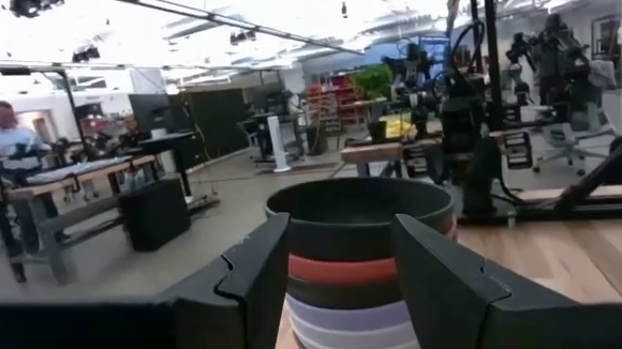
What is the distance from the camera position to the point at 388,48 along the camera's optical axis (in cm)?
548.7

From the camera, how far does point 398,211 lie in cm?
32.9

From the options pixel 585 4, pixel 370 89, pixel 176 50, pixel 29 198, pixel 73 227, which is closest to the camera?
pixel 370 89

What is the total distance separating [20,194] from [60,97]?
6.754 feet

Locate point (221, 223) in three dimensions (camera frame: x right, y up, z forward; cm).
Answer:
(-103.4, -56.4, 404.2)

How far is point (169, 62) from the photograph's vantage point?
5.256m

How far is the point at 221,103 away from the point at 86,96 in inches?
72.09

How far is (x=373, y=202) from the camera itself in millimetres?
338

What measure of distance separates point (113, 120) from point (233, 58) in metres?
2.160

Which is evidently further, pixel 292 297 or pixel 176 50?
pixel 176 50

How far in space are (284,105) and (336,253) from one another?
5649 millimetres

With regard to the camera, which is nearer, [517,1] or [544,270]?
[544,270]

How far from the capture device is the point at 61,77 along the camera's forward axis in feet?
14.785

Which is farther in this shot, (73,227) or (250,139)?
(250,139)

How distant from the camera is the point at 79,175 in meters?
3.002

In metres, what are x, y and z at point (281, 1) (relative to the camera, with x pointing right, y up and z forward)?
(-0.441, 2.604, 5.184)

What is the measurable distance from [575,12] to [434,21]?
176.2cm

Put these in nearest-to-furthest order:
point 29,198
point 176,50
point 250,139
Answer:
point 29,198, point 176,50, point 250,139

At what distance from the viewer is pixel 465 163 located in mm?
616

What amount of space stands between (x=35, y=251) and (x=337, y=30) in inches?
187.35

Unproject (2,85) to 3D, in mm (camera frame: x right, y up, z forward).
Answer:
(-3564, 1036, 4014)

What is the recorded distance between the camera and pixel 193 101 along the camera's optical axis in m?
5.237

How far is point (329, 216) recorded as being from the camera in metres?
0.332
